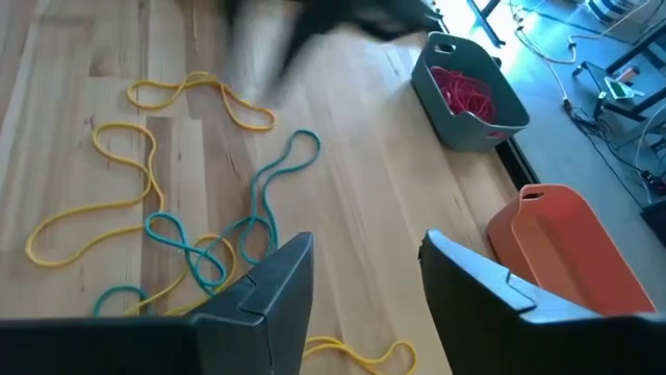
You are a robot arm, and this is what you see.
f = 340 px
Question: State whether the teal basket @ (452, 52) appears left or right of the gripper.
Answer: Right, that's it.

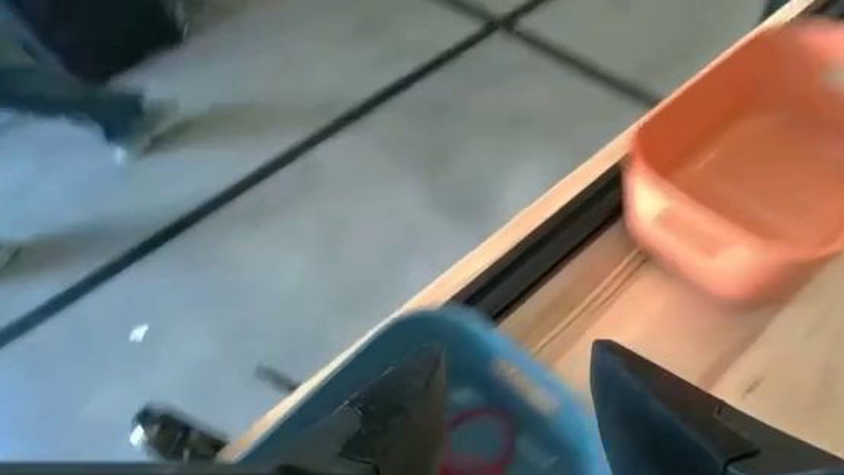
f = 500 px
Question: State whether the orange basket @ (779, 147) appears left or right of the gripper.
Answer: Right, that's it.

